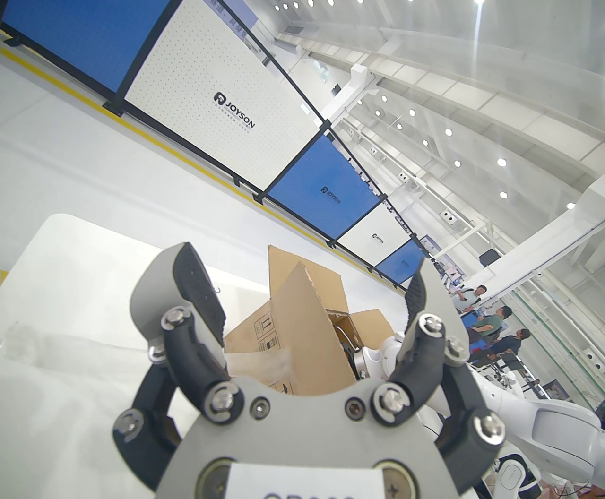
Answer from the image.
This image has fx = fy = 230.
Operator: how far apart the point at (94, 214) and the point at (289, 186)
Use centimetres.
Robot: about 194.0 centimetres
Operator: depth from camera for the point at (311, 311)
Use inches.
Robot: about 14.4 inches
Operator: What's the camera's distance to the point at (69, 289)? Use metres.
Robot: about 0.332 metres
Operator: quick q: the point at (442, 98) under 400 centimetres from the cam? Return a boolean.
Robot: false
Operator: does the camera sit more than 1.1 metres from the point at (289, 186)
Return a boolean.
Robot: true
